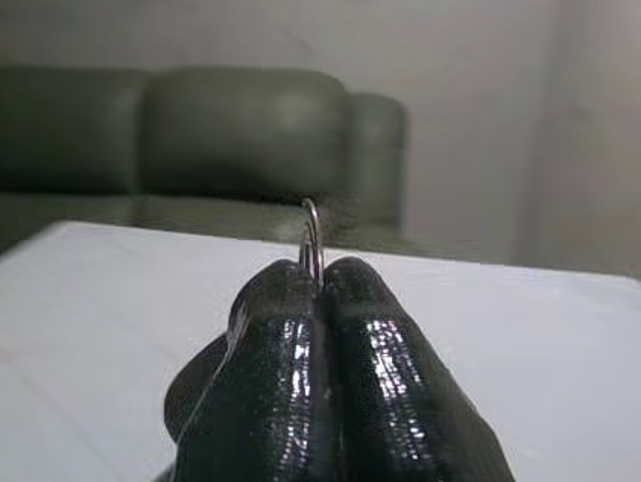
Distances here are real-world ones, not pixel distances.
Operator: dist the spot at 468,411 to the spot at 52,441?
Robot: 36.6 centimeters
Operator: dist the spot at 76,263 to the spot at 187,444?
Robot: 76.0 centimeters
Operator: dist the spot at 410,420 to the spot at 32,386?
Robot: 43.0 centimeters
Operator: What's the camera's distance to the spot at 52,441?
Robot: 36.6 centimeters
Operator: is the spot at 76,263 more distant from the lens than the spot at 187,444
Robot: Yes
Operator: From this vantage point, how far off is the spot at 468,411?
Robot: 6.7 centimeters
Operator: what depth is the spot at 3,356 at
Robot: 45.8 centimeters
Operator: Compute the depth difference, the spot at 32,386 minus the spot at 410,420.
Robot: 36.0 centimeters
